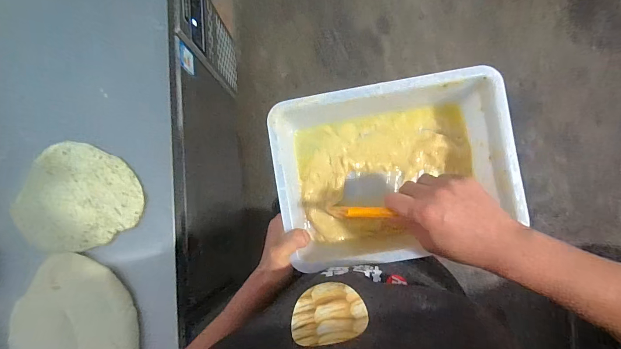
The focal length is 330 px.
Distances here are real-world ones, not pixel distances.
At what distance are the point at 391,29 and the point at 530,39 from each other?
2.355 feet

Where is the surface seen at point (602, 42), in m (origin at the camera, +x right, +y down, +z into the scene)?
(1.383, -0.627, 1.560)

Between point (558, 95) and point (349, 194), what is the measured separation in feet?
4.698

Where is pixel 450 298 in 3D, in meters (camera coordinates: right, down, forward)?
(0.133, 0.118, 0.314)

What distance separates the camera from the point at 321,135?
1.742 ft

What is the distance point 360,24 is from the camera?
1604 millimetres

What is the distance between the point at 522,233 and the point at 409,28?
59.10 inches

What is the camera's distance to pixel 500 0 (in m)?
1.538

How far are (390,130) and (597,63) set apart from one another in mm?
1658

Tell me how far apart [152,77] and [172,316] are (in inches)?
21.96

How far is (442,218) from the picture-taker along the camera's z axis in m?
0.360

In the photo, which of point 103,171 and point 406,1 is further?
point 406,1

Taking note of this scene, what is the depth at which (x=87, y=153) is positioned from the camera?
30.22 inches

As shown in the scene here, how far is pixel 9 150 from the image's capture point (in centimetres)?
86.3

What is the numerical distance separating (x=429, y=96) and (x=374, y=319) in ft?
1.137

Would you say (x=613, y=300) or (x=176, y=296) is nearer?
(x=613, y=300)

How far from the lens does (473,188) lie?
370 mm

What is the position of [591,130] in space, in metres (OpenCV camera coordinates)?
(1.244, -0.195, 1.459)

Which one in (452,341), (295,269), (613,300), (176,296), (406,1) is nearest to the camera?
(452,341)

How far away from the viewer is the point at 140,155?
0.783 metres

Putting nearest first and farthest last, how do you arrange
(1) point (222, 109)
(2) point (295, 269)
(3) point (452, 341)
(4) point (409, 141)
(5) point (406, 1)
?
(3) point (452, 341) → (2) point (295, 269) → (4) point (409, 141) → (1) point (222, 109) → (5) point (406, 1)

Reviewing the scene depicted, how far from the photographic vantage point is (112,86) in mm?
812

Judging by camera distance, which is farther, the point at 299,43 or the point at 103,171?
the point at 299,43
